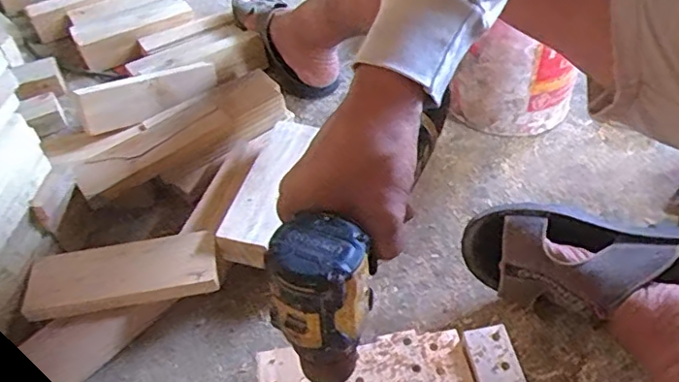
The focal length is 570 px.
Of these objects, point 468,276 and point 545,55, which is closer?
point 468,276

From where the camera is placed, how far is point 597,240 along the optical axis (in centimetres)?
53.5

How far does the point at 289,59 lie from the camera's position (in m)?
0.738

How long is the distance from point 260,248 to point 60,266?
20.9 centimetres

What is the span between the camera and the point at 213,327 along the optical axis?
0.604 metres

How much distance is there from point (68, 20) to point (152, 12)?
0.651 ft

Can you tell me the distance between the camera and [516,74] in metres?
0.713

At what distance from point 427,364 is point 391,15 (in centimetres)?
31.3

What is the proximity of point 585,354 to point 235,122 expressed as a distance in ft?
1.616

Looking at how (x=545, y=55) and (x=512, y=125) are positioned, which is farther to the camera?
(x=512, y=125)

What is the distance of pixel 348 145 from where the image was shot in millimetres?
326

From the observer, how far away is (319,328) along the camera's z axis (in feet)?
1.048

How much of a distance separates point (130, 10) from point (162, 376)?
0.712m

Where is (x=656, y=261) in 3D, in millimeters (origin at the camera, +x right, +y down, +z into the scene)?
(288, 64, 516)

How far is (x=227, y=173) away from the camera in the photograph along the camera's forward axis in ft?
2.311

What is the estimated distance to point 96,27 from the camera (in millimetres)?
997

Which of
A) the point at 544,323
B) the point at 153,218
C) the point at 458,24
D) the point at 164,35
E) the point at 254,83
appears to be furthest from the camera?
the point at 164,35

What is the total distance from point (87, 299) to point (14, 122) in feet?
0.643

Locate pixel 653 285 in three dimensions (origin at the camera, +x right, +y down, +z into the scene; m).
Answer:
(0.275, 0.083, 0.499)

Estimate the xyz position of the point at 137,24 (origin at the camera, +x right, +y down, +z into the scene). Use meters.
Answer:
(-0.349, -0.287, 0.981)

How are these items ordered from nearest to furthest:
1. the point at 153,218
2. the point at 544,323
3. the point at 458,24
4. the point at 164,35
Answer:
the point at 458,24
the point at 544,323
the point at 153,218
the point at 164,35

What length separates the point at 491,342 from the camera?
49.7cm
